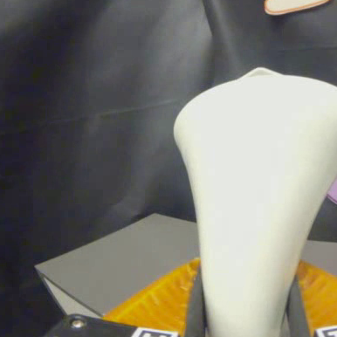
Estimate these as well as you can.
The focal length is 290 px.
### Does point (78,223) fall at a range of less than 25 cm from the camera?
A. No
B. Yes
A

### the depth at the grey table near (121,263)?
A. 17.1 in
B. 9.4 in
A

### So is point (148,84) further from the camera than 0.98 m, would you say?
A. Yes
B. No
B

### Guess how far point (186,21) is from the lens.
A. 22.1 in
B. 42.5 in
A

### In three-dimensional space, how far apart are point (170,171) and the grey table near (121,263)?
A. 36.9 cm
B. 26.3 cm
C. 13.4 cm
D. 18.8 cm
B

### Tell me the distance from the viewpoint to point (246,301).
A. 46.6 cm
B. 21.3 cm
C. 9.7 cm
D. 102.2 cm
C

